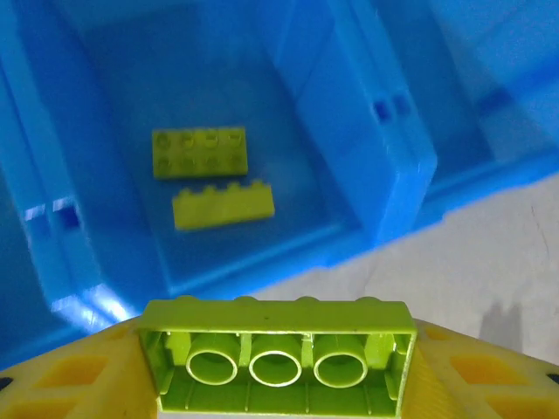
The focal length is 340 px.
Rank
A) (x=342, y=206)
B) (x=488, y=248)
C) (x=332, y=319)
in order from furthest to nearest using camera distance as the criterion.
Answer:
(x=488, y=248), (x=342, y=206), (x=332, y=319)

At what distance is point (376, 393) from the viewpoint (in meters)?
0.088

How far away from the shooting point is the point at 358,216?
0.209m

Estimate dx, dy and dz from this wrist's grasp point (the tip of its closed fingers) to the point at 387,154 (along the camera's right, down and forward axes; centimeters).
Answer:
(5.0, -6.1, 6.1)

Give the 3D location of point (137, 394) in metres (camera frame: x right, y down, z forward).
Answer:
(-0.032, 0.043, 0.079)

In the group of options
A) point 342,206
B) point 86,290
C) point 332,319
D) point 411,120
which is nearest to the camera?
point 332,319

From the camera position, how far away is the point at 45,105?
5.64 inches

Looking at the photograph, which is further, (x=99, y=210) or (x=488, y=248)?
(x=488, y=248)

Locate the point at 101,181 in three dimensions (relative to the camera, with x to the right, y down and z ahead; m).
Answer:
(-0.089, -0.015, 0.176)

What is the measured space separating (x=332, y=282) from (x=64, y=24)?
0.831 feet

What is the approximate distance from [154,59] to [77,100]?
0.295ft

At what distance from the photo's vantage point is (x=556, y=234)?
28.6 cm

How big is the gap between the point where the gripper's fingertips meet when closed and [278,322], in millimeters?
18

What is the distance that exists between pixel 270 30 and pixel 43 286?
0.715 feet

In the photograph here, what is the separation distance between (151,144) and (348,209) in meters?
0.147

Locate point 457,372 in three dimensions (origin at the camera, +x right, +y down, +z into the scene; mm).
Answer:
(35, 31, 65)

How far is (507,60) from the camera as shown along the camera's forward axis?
0.240m

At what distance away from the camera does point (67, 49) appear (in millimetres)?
207

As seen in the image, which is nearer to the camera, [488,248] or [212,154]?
[212,154]

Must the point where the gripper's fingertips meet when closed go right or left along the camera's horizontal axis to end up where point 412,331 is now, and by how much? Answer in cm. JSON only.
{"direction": "right", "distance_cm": 3.0}

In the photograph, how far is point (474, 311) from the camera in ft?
0.884

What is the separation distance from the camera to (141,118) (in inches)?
9.86

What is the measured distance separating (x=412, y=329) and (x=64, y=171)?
0.452 ft

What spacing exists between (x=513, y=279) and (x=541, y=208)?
0.067 meters

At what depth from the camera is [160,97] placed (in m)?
0.254

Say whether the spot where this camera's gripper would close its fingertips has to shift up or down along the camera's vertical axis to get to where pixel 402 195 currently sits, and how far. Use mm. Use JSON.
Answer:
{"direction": "up", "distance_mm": 43}

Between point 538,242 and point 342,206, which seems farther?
point 538,242
